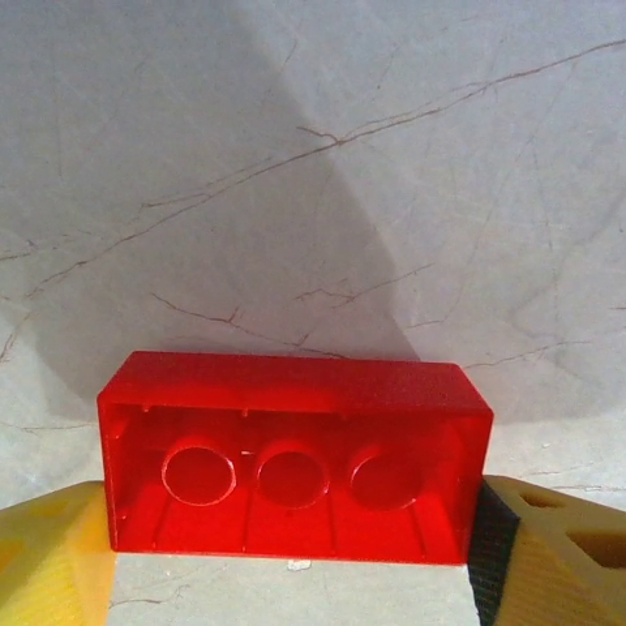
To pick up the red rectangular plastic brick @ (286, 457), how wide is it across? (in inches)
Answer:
Looks like 1.4 in.
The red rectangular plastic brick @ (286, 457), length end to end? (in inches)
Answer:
Around 2.5 in long.
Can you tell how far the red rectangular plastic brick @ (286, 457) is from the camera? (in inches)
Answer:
Depth: 3.4 in.
